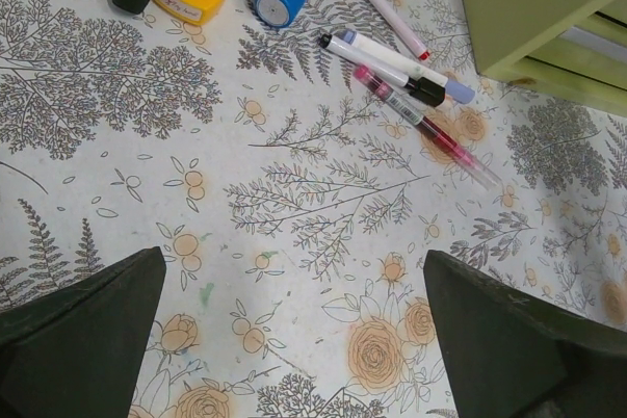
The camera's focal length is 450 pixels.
Input: If the next step is backing off from the silver drawer handle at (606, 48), which way, right or left in the camera image, should the gripper head?
A. left
B. right
Output: A
Input: To turn away from the silver drawer handle, should the wrist camera pan left or right?
A. left
B. right
Output: A
